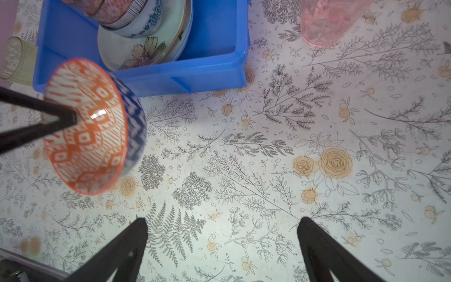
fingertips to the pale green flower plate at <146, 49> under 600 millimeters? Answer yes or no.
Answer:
Yes.
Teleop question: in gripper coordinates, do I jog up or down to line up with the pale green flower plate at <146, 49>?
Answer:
Up.
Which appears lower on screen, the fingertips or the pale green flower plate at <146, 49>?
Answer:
The fingertips.
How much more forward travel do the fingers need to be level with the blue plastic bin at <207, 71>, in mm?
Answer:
About 138 millimeters.
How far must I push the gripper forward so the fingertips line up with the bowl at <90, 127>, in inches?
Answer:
About 4.6 inches.
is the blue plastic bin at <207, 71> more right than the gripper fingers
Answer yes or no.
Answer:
No.
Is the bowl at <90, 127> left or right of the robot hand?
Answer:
Left.
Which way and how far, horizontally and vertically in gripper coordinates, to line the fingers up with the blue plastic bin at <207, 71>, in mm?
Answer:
15 millimeters left and 69 millimeters up.
